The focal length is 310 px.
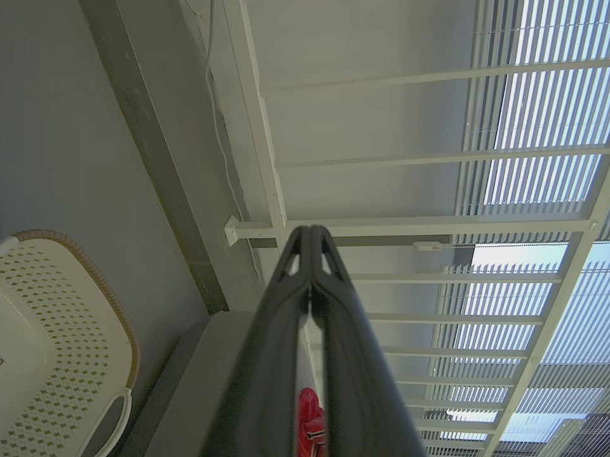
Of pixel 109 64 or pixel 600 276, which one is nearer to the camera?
pixel 109 64

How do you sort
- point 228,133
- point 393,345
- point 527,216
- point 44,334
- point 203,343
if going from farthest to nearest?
point 393,345 > point 228,133 > point 527,216 > point 203,343 > point 44,334

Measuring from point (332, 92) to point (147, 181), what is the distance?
0.574 metres

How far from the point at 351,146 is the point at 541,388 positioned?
4.471 ft

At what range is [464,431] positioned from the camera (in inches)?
53.38

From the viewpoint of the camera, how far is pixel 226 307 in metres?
0.947

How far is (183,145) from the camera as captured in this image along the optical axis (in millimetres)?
718

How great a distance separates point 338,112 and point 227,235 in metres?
0.518

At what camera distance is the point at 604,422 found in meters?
1.439

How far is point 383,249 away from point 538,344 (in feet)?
1.950

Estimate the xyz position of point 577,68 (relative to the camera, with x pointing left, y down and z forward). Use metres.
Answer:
(-0.642, -0.378, 0.696)

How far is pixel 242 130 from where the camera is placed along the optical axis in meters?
1.004

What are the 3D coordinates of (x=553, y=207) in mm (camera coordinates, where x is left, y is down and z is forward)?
(-715, -61, 879)

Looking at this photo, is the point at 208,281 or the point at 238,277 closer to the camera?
the point at 208,281

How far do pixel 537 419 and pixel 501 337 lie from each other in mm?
746

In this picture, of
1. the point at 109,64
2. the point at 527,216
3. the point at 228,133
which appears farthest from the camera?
the point at 228,133

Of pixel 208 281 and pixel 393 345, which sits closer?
pixel 208 281

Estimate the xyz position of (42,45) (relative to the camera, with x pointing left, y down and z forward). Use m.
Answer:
(0.416, -0.291, 0.451)

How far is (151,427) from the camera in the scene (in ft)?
1.867

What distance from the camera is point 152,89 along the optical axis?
1.996ft

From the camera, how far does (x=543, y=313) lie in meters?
0.992

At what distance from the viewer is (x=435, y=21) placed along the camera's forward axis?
788 mm

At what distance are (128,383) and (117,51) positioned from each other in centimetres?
58.2
